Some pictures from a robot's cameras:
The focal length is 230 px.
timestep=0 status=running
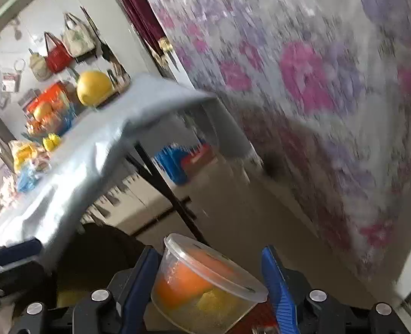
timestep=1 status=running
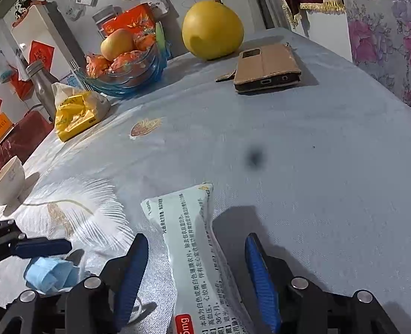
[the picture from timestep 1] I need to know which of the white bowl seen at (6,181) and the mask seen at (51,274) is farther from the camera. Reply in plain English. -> The white bowl is deeper.
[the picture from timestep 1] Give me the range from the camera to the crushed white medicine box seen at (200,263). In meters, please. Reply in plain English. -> I'd say 0.103 meters.
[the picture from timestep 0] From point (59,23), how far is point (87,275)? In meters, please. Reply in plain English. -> Approximately 2.849 meters.
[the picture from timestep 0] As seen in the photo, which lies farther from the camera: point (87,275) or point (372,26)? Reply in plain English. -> Point (87,275) is further away.
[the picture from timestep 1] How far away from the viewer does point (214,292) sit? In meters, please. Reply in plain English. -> 0.095 meters from the camera.
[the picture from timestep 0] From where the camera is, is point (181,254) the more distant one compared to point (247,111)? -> no
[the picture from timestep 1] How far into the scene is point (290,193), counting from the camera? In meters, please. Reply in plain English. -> Around 0.145 meters.
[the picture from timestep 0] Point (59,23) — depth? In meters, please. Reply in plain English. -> 1.905 meters, roughly.
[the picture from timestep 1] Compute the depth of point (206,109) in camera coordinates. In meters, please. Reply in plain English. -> The camera is 0.282 meters from point (206,109).
